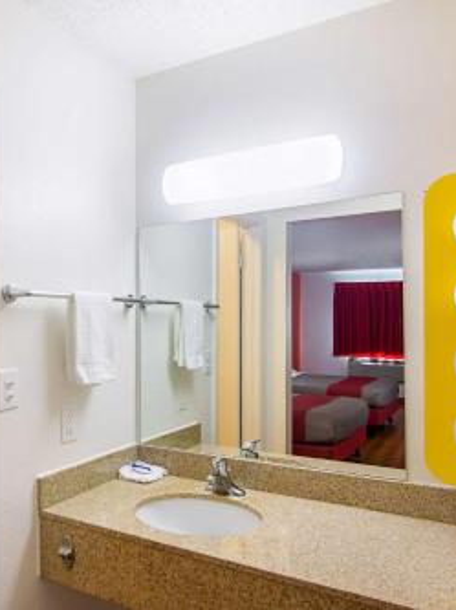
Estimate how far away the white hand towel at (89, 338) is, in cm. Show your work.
Edge pixels: (89, 292), (93, 385)
Actual size ~ 29.9 cm
Size in the image = sqrt((93 - 89)**2 + (385 - 292)**2) = 93 px
Focal length ~ 500 px
Depth = focal length * actual size / size in the image = 500 * 29.9 / 93 = 160.8 cm
